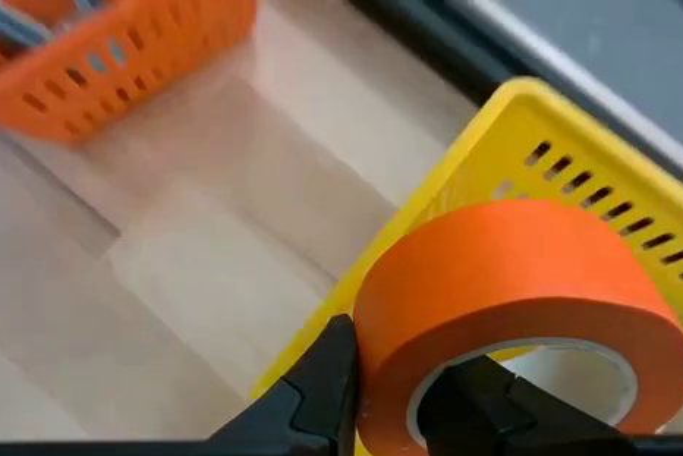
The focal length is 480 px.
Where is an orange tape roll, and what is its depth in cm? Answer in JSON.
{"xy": [525, 293], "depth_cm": 7.1}
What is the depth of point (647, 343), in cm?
8.0
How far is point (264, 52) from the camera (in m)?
0.192
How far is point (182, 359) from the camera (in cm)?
16.8
